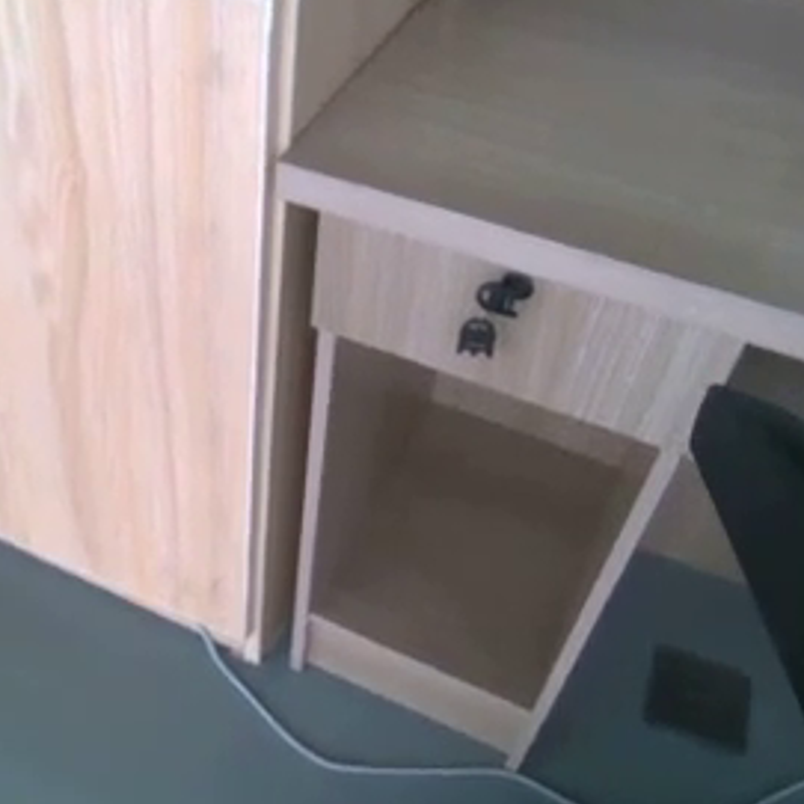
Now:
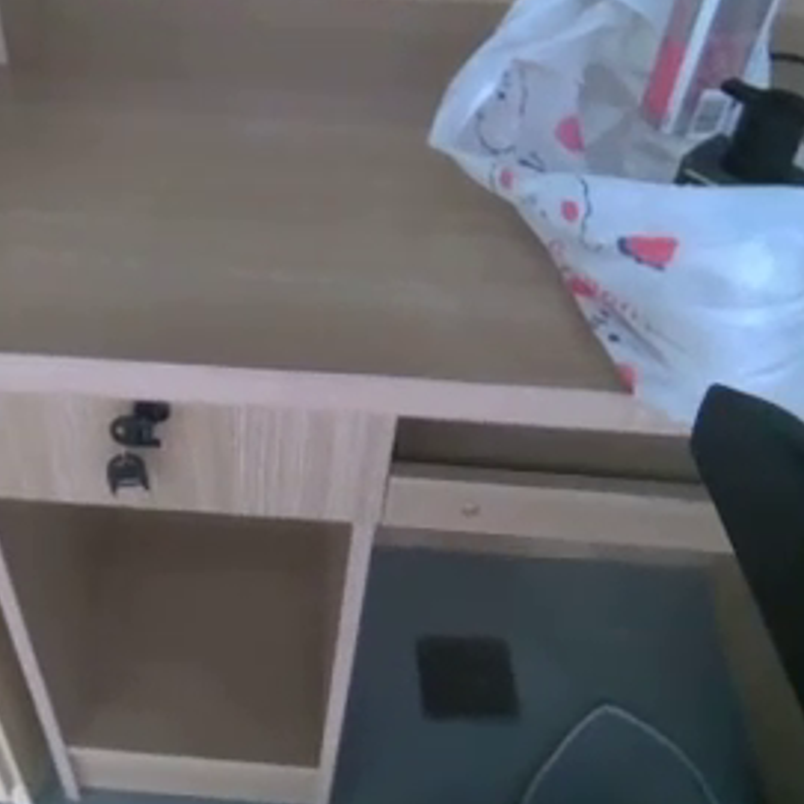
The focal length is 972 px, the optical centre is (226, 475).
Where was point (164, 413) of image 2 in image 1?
[528, 291]
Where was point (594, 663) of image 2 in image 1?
out of view
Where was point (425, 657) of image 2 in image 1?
[661, 664]
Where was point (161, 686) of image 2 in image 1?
[406, 593]
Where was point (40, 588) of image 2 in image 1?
[341, 453]
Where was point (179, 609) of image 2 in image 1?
[441, 534]
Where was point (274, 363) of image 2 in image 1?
[646, 265]
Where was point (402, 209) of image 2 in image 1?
[802, 174]
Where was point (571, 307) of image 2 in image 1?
out of view
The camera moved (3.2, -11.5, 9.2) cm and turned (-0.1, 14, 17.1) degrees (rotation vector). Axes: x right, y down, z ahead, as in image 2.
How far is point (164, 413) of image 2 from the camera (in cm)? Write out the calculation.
Match in image 1: (528, 291)
Lens distortion: small
With the camera's turn undone = (528, 291) rotated by (0.1, -14, -17.1) degrees = (221, 253)
Disparity in y = 253 - 413 = -160 px
Pixels from centre = 253 - 475 = -222 px
Depth = (focal length * move down - pixels from centre * move ahead) / disparity = (972 * (-11.5) - (-222) * 9.2) / (-160) = (-11178 - (-2042.4)) / (-160) = -9135.6 / (-160) = 57.1 cm
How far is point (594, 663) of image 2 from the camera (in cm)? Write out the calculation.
Match in image 1: out of view, so can't triangulate
Depth ~ 113.9 cm
